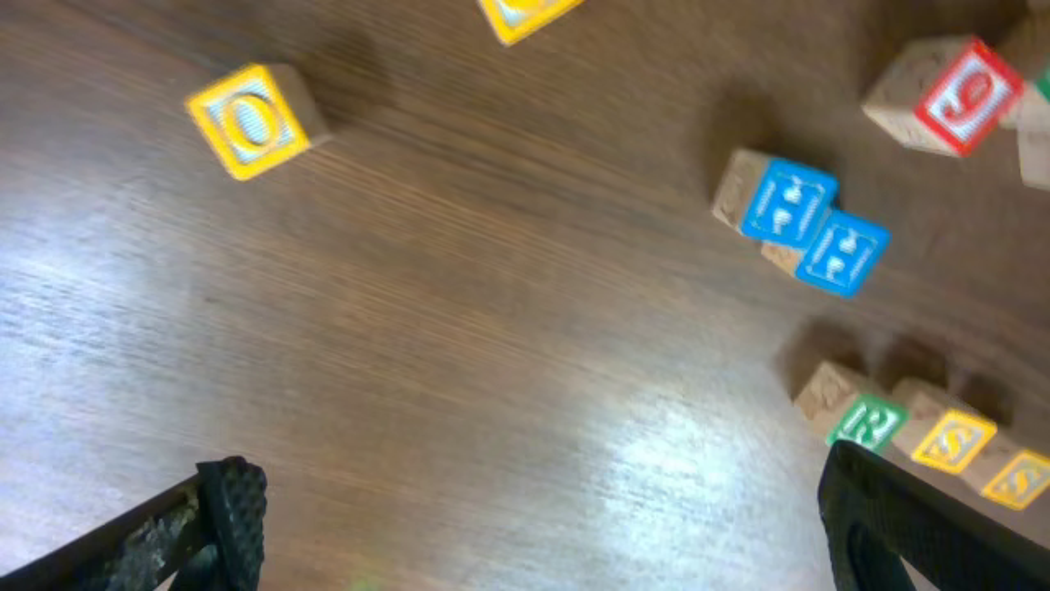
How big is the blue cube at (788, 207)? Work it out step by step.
Actual span ≈ 3.0 cm
Endpoints: (772, 242), (807, 168)
Span in pixels = sqrt((807 - 772)^2 + (242 - 168)^2) = 82 px
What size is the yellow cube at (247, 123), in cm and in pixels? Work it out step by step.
Actual span ≈ 3.9 cm
Endpoints: (211, 143), (308, 91)
Span in pixels = sqrt((308 - 211)^2 + (143 - 91)^2) = 110 px
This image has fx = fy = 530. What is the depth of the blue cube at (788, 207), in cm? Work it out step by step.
Depth = focal length * actual span / span in pixels = 530 * 3.0 / 82 = 19.4 cm
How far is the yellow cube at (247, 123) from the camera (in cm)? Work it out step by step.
Depth = focal length * actual span / span in pixels = 530 * 3.9 / 110 = 18.8 cm
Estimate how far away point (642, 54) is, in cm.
21.0
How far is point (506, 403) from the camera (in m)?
0.270
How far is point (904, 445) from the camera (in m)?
0.264
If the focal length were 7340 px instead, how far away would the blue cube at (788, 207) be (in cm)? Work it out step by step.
Depth = focal length * actual span / span in pixels = 7340 * 3.0 / 82 = 268.5 cm
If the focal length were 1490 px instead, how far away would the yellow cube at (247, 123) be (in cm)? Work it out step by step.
Depth = focal length * actual span / span in pixels = 1490 * 3.9 / 110 = 52.8 cm
